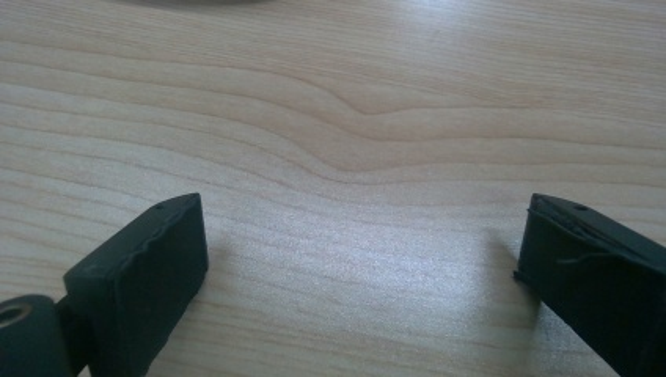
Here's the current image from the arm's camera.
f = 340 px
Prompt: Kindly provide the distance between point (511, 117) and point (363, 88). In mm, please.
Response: 55mm.

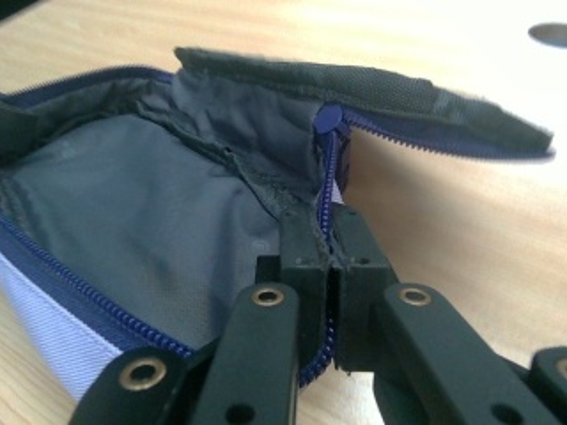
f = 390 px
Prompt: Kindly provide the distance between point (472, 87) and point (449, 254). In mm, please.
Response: 150mm.

